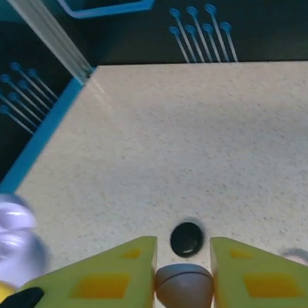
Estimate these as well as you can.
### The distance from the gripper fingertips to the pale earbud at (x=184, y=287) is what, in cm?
Distance is 1.0 centimeters.

